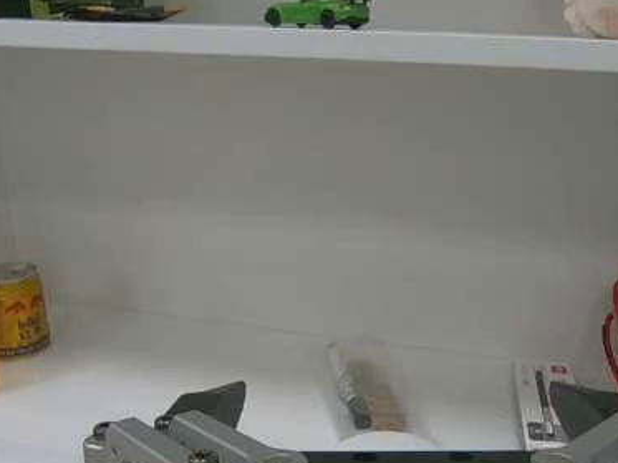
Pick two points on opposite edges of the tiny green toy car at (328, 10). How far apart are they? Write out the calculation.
Physical span: about 7.9 cm
Edge pixels: (265, 10), (370, 10)
Apparent span = 370 - 265 = 105 px
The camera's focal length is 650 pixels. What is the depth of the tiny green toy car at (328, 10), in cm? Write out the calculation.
Depth = focal length * physical span / apparent span = 650 * 7.9 / 105 = 48.9 cm
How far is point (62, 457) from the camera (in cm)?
52.6
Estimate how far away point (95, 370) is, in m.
0.679
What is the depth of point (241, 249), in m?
0.753
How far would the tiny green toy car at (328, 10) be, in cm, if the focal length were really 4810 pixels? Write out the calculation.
Depth = focal length * physical span / apparent span = 4810 * 7.9 / 105 = 361.9 cm
